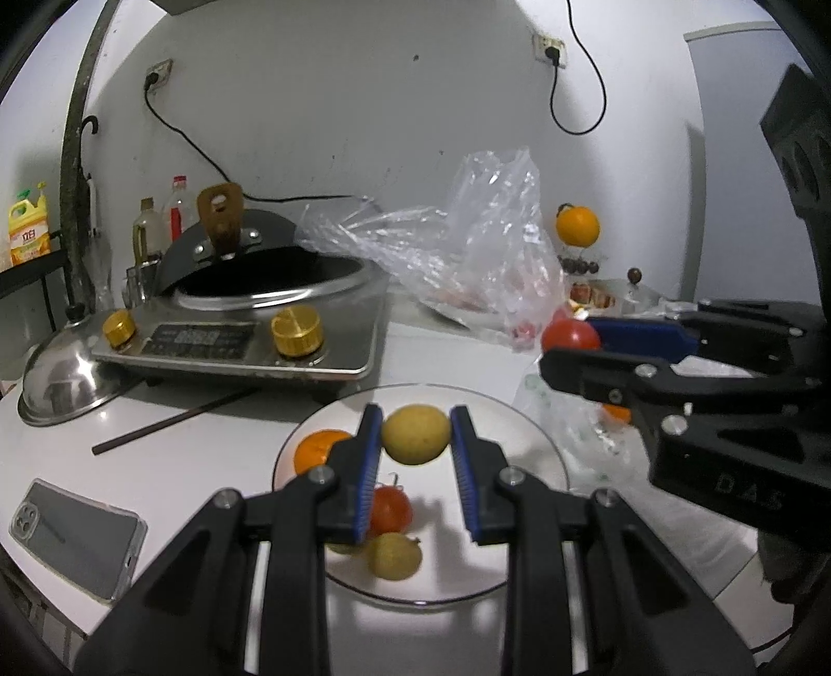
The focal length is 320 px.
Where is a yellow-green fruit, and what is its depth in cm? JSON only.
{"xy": [416, 432], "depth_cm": 10.5}
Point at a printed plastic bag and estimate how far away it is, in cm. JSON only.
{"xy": [480, 261], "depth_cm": 39.0}
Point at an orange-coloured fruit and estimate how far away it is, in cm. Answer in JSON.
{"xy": [312, 451], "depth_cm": 16.1}
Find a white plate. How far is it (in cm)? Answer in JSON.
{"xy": [457, 569], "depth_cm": 13.1}
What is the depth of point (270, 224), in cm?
41.2
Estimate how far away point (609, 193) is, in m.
0.655
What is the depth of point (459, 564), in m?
0.134
